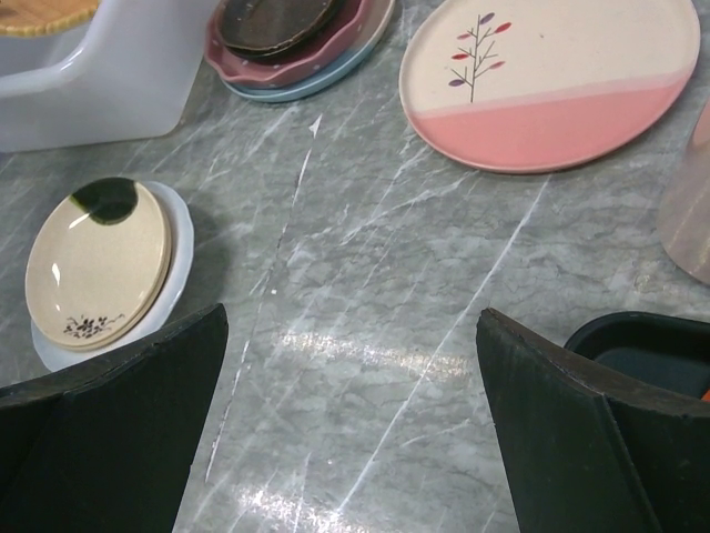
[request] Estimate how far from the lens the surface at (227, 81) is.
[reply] 434 millimetres.
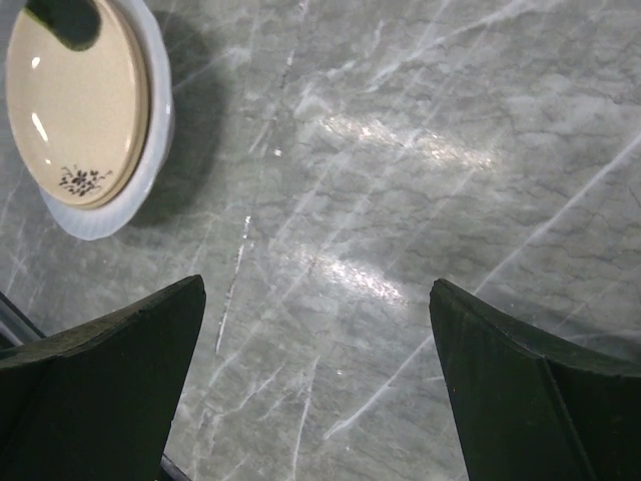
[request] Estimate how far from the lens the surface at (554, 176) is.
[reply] 168 millimetres.
